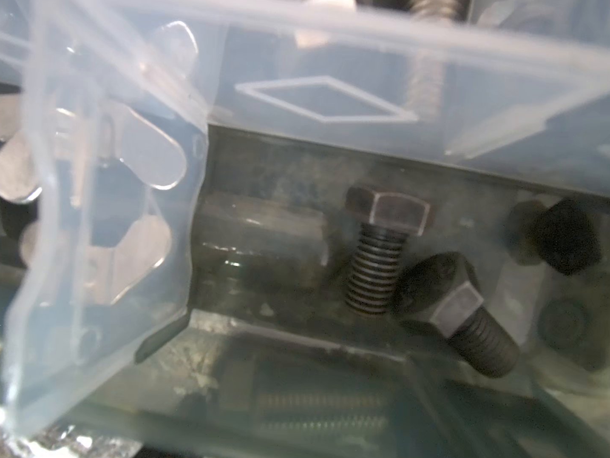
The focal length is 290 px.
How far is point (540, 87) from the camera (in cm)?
4.4
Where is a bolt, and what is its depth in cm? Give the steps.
Location: (392, 216)
Edge pixels: (365, 314), (391, 192)
Apparent size = √((391 - 365)² + (314 - 192)²) = 125 px
Actual size ≈ 3.3 cm
Depth = focal length · actual size / apparent size = 290 · 3.3 / 125 = 7.7 cm
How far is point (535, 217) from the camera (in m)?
0.089
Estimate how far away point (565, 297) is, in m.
0.091
